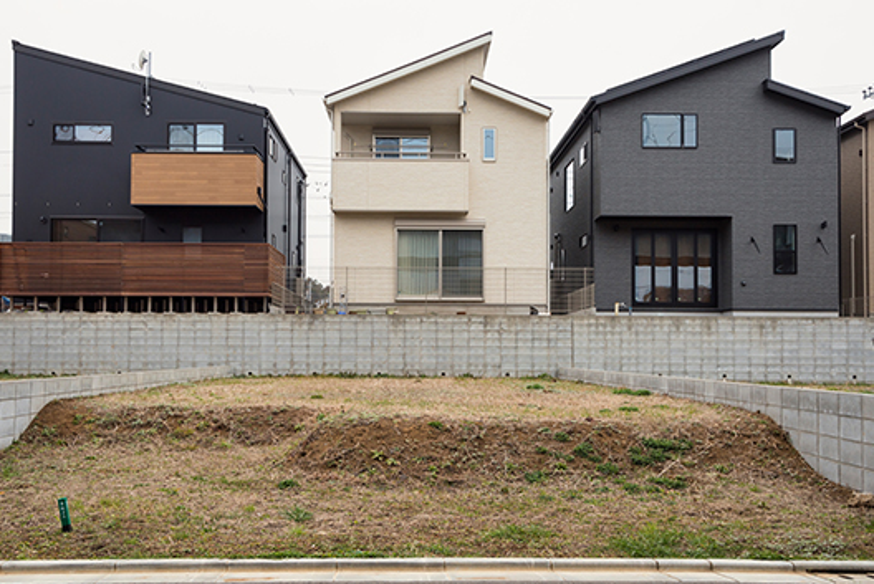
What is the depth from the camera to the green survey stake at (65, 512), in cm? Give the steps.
Edges: (61, 497), (67, 532)
True size across the view ≈ 27.8 cm
Size in pixels = √((67 - 61)² + (532 - 497)²) = 36 px
Focal length ≈ 670 px
Distance from the camera = focal length × true size / size in pixels = 670 × 27.8 / 36 = 517.4 cm
